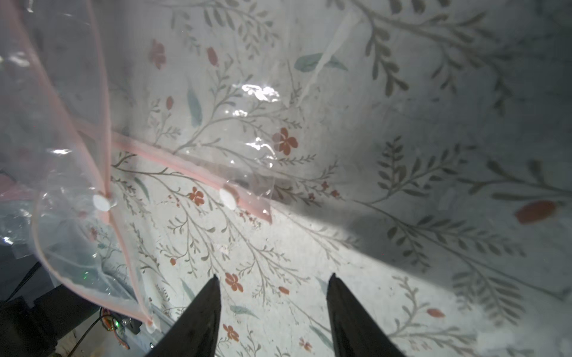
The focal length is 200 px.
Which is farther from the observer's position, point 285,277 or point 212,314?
point 285,277

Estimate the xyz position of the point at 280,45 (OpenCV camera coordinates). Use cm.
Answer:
(0.2, -5.9, 9.7)

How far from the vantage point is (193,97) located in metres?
0.130

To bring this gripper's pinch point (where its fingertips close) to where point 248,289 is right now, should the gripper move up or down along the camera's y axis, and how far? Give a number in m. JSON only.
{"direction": "down", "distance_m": 0.035}

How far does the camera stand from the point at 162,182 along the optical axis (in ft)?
0.565

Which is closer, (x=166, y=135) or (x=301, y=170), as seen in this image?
(x=301, y=170)

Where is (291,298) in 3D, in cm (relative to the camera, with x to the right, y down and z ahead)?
(1.0, 8.2, 14.2)

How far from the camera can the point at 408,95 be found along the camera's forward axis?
8.0 cm

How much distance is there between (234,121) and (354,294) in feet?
0.392

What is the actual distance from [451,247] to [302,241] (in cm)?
7.2

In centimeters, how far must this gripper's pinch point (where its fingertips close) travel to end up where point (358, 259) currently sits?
4.7

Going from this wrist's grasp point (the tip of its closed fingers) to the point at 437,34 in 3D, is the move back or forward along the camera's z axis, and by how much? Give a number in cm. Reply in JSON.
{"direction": "back", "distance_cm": 2.4}

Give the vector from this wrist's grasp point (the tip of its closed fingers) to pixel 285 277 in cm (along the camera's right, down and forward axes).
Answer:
(0.5, 1.6, 4.4)

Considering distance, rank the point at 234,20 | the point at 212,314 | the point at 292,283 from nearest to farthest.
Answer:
1. the point at 212,314
2. the point at 234,20
3. the point at 292,283

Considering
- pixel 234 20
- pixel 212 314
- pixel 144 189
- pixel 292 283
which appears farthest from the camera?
pixel 144 189

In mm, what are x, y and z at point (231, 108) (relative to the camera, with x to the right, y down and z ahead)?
(-28, -37, 120)

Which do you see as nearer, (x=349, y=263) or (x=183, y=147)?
(x=349, y=263)

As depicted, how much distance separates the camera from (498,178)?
75mm

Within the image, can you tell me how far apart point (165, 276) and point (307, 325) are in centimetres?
16.4

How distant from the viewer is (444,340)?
0.332ft

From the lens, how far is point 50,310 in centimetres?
26.5

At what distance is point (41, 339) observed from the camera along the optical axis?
250 mm

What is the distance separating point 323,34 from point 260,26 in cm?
3.2

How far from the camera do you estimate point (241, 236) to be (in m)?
0.147

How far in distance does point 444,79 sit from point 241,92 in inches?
3.62

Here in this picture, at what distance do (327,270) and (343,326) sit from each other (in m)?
0.045

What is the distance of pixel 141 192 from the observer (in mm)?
192
